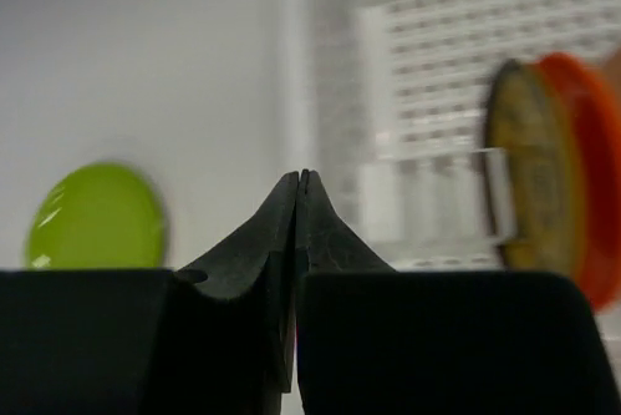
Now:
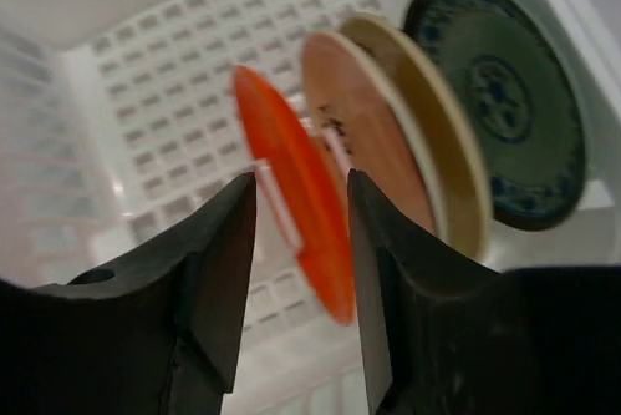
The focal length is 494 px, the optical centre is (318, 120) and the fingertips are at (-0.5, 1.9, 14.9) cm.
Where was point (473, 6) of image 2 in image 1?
out of view
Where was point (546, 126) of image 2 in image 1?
out of view
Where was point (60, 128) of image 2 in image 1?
[349, 69]
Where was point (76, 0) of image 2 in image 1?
out of view
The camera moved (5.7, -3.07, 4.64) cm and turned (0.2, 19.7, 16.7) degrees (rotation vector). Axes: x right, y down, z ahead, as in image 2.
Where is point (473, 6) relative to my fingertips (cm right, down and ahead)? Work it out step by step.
In image 1: out of view, so can't triangulate
Estimated depth: about 25.7 cm
Right of the camera = (x - centre x) * depth / focal length = (473 - 318) * 25.7 / 494 = 8.1 cm
Down from the camera = (y - centre y) * depth / focal length = (6 - 120) * 25.7 / 494 = -5.9 cm
From the fingertips = (right, down, depth) - fingertips = (8.1, -5.9, 25.7) - (-0.5, 1.9, 14.9) = (8.6, -7.8, 10.8) cm
Between the fingers? no
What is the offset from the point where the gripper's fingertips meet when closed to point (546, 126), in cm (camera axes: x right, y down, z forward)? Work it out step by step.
In image 1: out of view, so can't triangulate
Estimated depth: about 24.1 cm
Right of the camera = (x - centre x) * depth / focal length = (546 - 318) * 24.1 / 494 = 11.1 cm
Down from the camera = (y - centre y) * depth / focal length = (126 - 120) * 24.1 / 494 = 0.3 cm
From the fingertips = (right, down, depth) - fingertips = (11.1, 0.3, 24.1) - (-0.5, 1.9, 14.9) = (11.6, -1.6, 9.2) cm
Between the fingers? no
